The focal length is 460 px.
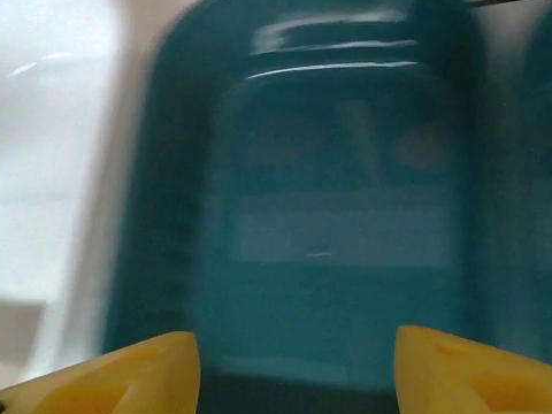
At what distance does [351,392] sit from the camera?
223mm

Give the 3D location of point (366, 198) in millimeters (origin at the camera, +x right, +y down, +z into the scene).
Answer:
(48, -5, 240)

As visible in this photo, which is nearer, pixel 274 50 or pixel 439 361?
pixel 439 361

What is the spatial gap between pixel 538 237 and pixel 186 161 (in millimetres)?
174

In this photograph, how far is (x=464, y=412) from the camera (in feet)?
0.197

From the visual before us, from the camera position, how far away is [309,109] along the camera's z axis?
25.9 centimetres

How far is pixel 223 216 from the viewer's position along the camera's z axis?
0.259 meters

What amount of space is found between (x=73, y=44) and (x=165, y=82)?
16.3 cm

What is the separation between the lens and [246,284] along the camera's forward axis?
25.0 cm

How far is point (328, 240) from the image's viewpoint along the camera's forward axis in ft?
0.794

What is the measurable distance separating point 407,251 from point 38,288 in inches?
9.05

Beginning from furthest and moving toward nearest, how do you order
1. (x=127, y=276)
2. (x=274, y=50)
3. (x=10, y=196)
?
(x=10, y=196), (x=274, y=50), (x=127, y=276)

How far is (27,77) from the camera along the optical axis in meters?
0.341

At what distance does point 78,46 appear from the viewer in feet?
1.088

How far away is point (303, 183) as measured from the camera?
253 mm

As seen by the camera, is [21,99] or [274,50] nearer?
[274,50]

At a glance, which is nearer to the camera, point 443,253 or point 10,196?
point 443,253

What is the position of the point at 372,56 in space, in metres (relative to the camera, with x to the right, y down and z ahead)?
(0.053, -0.083, 0.246)

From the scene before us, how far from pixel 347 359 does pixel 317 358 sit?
0.59 inches

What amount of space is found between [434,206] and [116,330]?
0.160 metres

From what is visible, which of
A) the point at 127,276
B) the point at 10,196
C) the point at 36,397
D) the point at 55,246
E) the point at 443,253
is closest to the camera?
the point at 36,397

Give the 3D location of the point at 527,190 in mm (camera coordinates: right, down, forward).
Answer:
(115, -8, 205)
